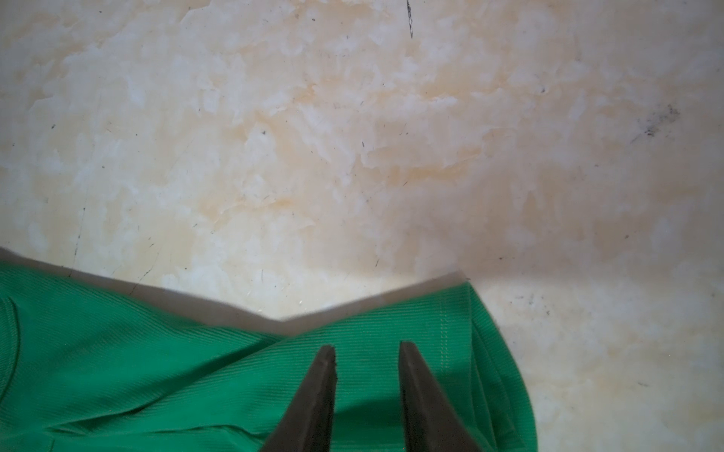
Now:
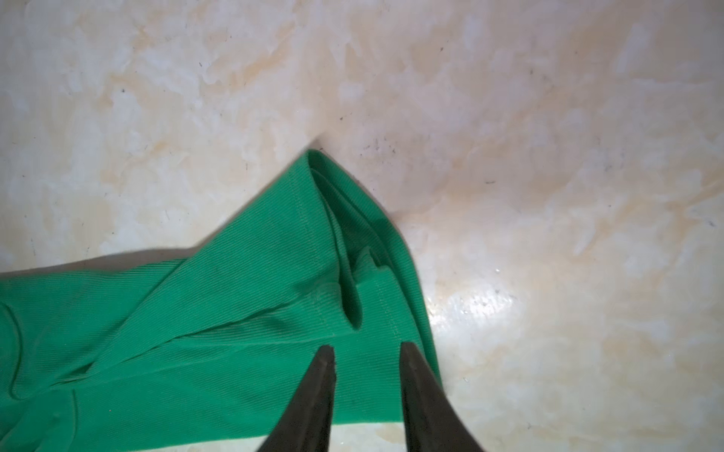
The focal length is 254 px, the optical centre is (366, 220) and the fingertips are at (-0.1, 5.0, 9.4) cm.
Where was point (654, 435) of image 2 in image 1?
out of view
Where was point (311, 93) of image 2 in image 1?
[476, 220]
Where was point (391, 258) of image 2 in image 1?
[515, 426]
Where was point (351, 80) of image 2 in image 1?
[524, 226]
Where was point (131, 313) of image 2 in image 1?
[189, 383]
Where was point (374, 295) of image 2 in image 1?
out of view
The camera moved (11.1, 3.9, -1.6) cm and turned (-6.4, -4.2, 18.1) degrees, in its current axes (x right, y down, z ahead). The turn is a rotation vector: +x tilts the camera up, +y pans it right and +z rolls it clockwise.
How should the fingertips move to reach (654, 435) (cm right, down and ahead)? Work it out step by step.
In image 1: out of view, so can't triangulate
Depth ≈ 15.5 cm
Right of the camera ≈ 17.7 cm
Down from the camera ≈ 12.4 cm
Offset = (right, down, depth) - fingertips = (17.7, 12.4, 15.5) - (-0.1, 5.0, 9.4) = (17.8, 7.4, 6.1) cm
Is that point where the fingertips would close? no
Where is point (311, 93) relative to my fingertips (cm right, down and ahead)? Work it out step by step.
In image 1: (476, 220)
Lens distortion: small
Without the rotation = (476, 220) rotated by (6.4, 4.2, -18.1) degrees = (490, 152)
Shift in x = 490 - 311 = 179 px
Pixels from centre = 490 - 366 = 124 px
Depth = (focal length * move right - pixels from centre * move ahead) / shift = (254 * 11.1 - 124 * (-1.6)) / 179 = (2819.4 - (-198.4)) / 179 = 3017.8 / 179 = 16.9 cm
Right of the camera ≈ -3.7 cm
Down from the camera ≈ -7.9 cm
Offset = (right, down, depth) - fingertips = (-3.7, -7.9, 16.9) - (-0.1, 5.0, 9.4) = (-3.6, -12.9, 7.5) cm
Is that point where the fingertips would close? no
